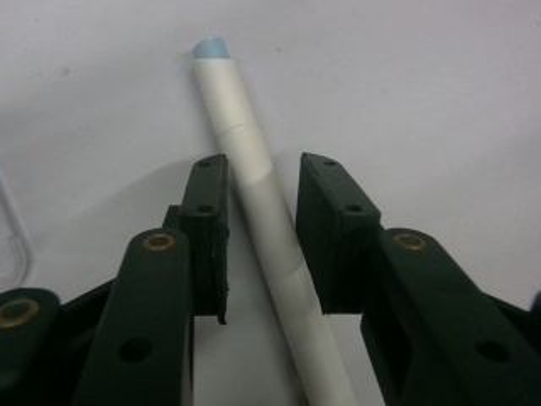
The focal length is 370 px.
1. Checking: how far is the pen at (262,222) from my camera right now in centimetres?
approx. 9.9 centimetres
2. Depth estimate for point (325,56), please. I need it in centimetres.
approx. 12.4 centimetres
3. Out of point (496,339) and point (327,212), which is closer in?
point (496,339)
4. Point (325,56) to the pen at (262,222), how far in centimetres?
approx. 6.3 centimetres
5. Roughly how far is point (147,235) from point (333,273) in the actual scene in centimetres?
approx. 3.9 centimetres
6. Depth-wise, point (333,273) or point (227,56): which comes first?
point (333,273)
